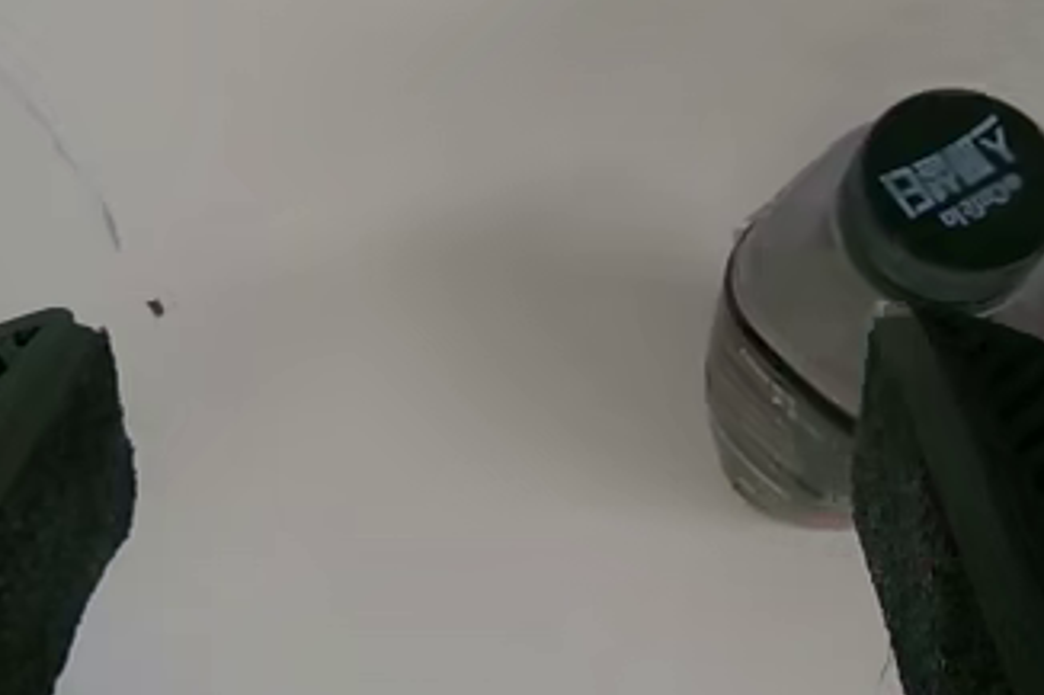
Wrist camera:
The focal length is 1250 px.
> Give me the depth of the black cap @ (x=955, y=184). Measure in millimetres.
226 mm or so.
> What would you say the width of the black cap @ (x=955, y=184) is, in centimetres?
I'd put it at 4.2 cm.
